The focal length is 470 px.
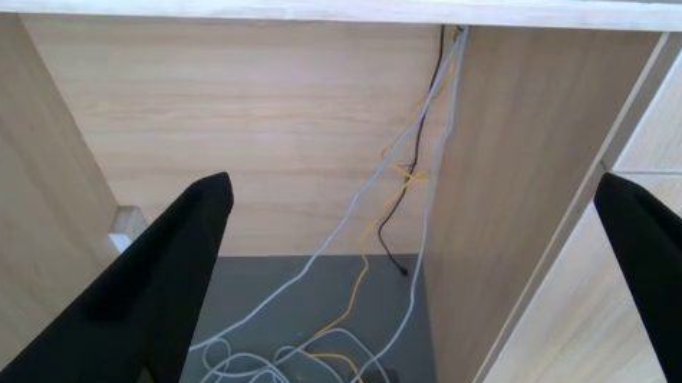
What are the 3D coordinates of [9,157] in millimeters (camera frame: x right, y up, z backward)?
(-537, 55, -838)

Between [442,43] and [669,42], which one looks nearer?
[669,42]

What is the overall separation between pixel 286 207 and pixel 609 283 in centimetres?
80.7

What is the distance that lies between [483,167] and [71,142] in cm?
80.2

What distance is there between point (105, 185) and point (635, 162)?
107.1 cm

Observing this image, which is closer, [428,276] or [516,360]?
[516,360]

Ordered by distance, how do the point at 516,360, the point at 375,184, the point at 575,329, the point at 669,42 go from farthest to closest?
the point at 375,184 > the point at 516,360 > the point at 575,329 > the point at 669,42

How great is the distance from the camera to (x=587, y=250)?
46.9 cm

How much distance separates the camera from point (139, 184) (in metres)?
1.15

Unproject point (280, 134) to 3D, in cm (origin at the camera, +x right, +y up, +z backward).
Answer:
(-12.1, 11.9, -103.3)

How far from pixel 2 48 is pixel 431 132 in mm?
759

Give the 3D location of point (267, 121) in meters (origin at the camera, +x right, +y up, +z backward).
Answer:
(-0.145, 0.143, -1.008)

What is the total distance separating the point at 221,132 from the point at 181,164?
137mm

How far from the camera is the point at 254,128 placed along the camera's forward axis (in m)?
1.02

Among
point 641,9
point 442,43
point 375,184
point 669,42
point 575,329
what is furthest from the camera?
point 375,184

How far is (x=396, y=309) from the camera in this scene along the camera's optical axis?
121.3cm

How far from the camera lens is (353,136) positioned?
102.7 centimetres

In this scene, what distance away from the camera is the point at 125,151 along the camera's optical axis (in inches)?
42.31

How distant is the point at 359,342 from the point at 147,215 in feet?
2.00

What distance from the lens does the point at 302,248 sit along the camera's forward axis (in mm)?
1306

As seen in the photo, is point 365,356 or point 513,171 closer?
point 513,171

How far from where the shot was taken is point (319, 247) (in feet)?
4.27

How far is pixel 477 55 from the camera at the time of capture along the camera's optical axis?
77.1 centimetres
